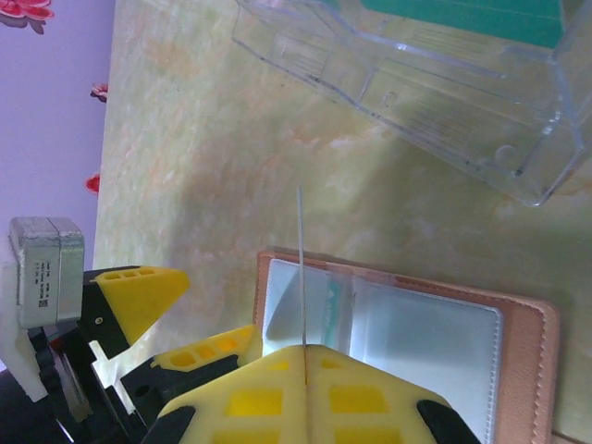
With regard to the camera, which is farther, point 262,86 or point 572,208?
point 262,86

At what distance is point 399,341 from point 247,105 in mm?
196

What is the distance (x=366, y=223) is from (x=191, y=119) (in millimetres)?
236

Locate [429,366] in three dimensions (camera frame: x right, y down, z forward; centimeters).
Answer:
(5.2, 5.7, 14.2)

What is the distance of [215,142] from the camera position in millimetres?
300

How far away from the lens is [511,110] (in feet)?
0.427

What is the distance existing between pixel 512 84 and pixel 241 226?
0.599ft

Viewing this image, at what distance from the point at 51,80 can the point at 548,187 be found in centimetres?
76.6

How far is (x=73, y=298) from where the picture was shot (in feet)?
0.533

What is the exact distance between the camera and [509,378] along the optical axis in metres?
0.123

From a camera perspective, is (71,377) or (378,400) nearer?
(378,400)

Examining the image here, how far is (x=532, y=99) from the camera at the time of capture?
4.93 inches

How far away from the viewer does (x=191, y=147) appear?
1.097 feet

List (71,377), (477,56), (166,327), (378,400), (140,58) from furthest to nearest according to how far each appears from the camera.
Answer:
(140,58) > (166,327) > (71,377) > (477,56) > (378,400)

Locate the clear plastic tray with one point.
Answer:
[435,103]

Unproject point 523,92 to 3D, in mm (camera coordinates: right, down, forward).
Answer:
(80, -46, 128)

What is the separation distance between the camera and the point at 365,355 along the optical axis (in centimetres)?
16.4

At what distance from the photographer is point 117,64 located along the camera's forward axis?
1.903ft
